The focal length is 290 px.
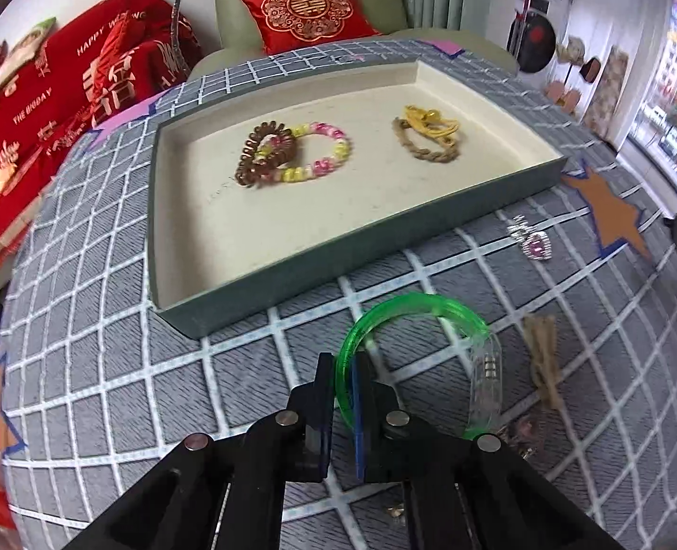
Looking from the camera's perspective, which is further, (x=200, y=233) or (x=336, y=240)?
(x=200, y=233)

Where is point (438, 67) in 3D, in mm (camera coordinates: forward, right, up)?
(336, 146, 310)

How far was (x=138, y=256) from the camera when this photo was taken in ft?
0.553

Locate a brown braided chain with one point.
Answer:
(429, 149)

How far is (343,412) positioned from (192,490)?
0.076 meters

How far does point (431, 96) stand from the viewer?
266 mm

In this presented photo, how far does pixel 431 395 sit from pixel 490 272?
0.078 m

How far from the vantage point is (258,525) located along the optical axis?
38 mm

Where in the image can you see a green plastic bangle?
(417, 308)

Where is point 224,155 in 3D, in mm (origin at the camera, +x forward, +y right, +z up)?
(214, -94, 99)

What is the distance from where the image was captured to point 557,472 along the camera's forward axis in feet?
0.288

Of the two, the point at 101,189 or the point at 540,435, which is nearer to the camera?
the point at 540,435

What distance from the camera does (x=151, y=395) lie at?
0.120 m

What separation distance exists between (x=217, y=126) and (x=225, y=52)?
2.152 ft

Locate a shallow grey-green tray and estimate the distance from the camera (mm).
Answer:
(341, 246), 127 mm

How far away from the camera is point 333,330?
136 millimetres

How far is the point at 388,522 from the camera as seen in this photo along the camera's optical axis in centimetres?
8.8

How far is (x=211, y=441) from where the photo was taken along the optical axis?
0.062 meters

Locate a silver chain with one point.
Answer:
[535,244]

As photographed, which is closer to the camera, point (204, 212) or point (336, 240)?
point (336, 240)

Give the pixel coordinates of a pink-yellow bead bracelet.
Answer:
(322, 156)

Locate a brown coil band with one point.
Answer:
(260, 156)

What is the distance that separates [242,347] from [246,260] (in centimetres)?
5.0
